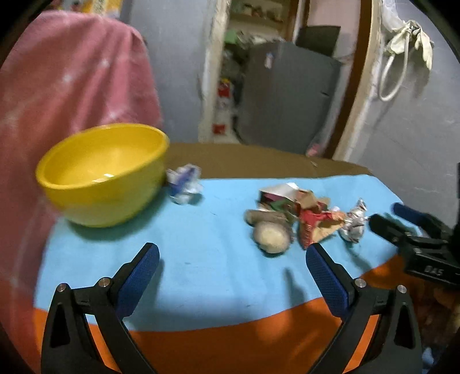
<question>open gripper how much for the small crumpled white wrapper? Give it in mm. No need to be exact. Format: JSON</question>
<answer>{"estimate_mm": 30}</answer>
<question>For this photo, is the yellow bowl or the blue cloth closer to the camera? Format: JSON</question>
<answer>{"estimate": "blue cloth"}</answer>
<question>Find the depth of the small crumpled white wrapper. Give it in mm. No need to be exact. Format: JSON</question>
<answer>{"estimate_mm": 157}</answer>
